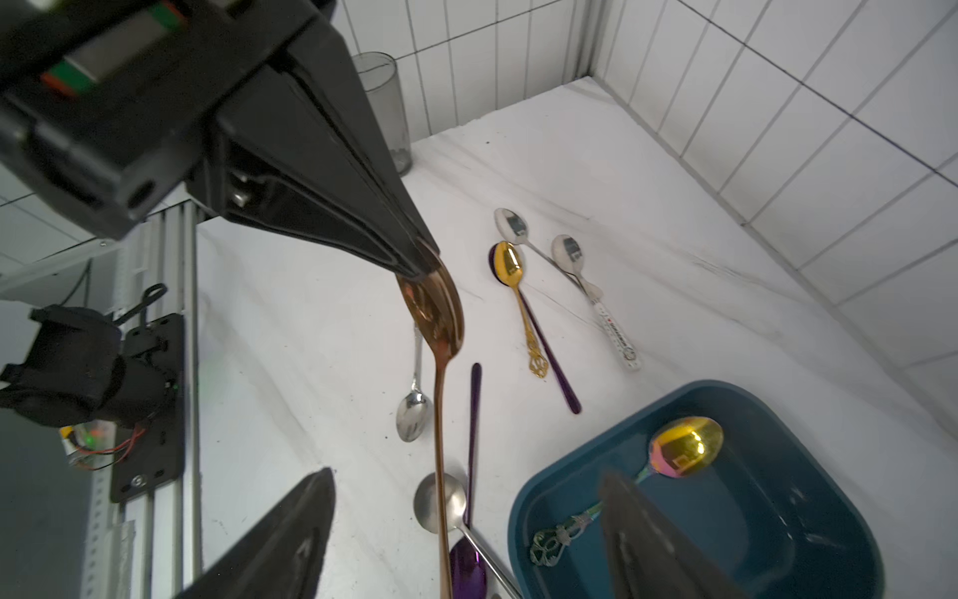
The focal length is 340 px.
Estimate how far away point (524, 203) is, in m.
0.485
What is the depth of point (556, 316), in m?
0.403
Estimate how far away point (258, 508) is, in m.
0.341
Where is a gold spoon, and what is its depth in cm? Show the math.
Location: (507, 260)
Endpoints: (502, 242), (537, 375)
Size in the image = sqrt((537 - 502)^2 + (375 - 242)^2) = 138 px
Physical size ≈ 15.9 cm
Distance from the camera = focal length * physical size / size in the image = 340 * 15.9 / 138 = 39.2 cm
